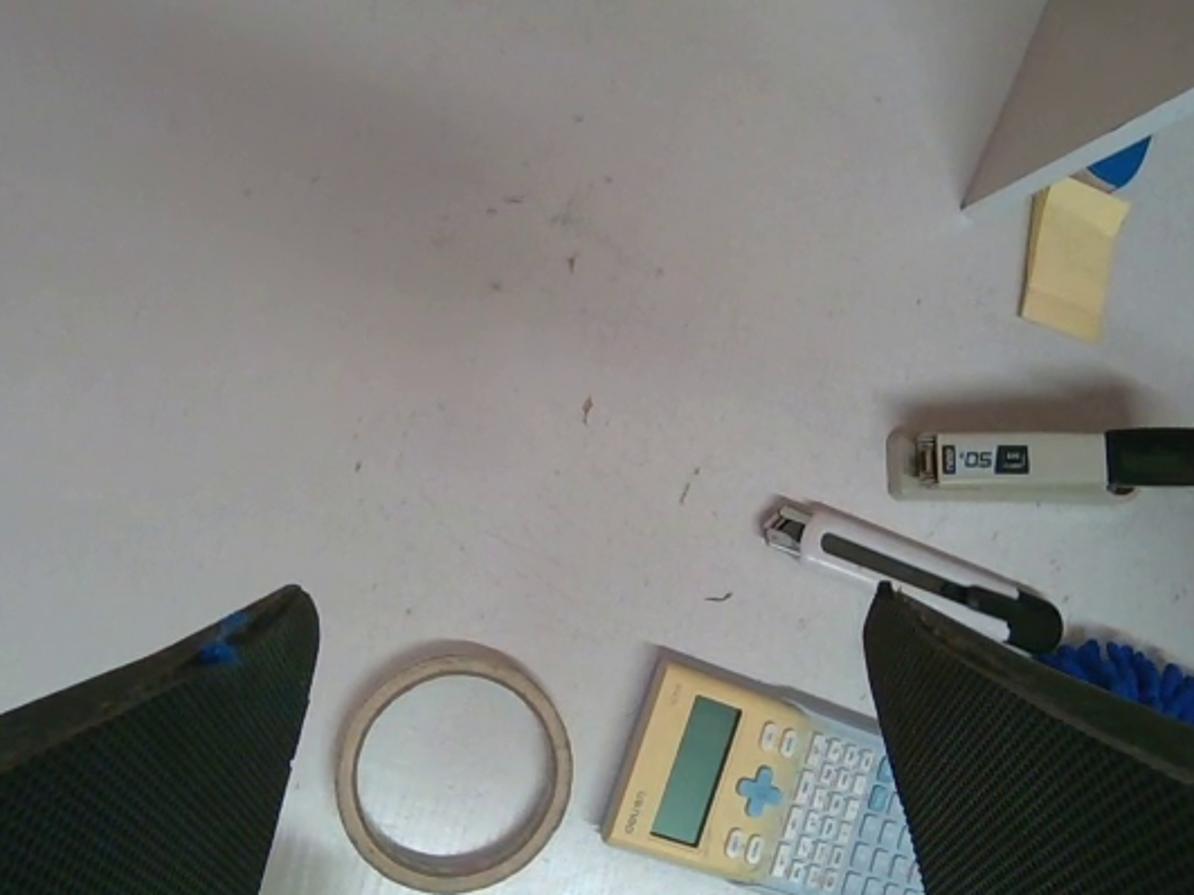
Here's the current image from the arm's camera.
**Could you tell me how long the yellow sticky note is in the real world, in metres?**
0.073 m

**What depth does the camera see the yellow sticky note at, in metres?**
0.449 m

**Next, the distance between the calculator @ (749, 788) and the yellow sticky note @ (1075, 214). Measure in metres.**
0.332 m

